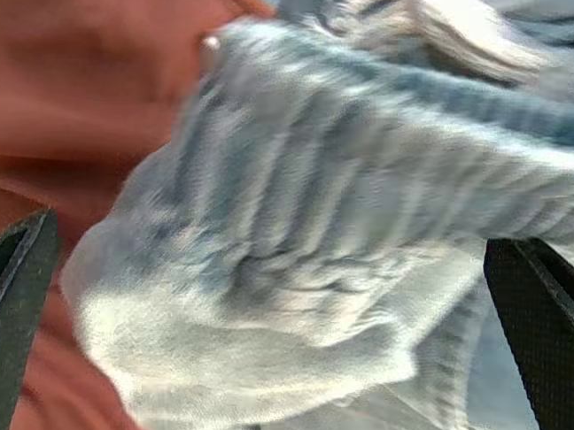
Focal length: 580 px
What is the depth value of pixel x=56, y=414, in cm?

31.6 cm.

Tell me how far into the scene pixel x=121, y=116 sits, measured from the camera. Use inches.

12.5 in.

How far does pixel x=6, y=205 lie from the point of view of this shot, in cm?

27.7 cm.

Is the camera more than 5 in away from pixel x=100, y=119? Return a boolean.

True

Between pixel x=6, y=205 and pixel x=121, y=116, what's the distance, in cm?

8.0 cm.

